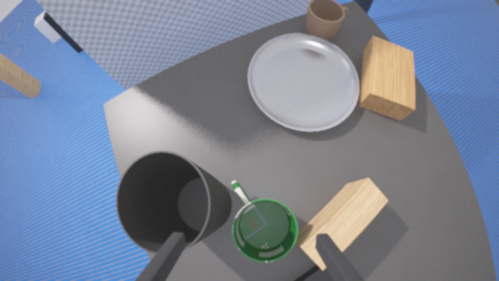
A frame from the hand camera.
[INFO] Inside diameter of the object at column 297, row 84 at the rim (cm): 21
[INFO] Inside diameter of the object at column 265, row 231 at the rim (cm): 8
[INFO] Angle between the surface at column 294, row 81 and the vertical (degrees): 90
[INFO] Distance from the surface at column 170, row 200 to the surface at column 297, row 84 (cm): 32
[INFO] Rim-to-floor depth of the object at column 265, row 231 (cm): 9
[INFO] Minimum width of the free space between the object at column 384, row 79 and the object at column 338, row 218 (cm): 16
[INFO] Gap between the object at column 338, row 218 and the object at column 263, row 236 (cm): 1
